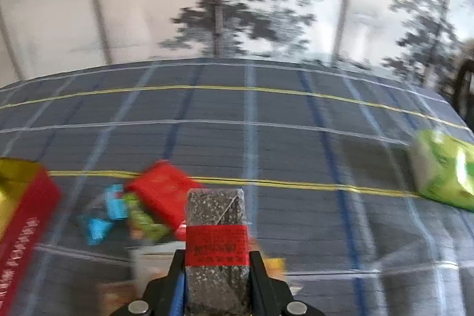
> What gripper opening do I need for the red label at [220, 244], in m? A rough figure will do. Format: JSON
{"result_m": 0.02}
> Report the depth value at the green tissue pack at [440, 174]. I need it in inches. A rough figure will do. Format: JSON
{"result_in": 9}
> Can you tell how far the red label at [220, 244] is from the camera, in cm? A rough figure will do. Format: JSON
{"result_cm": 11}
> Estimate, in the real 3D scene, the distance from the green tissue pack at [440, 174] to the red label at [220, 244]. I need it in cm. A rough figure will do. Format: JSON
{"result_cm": 31}
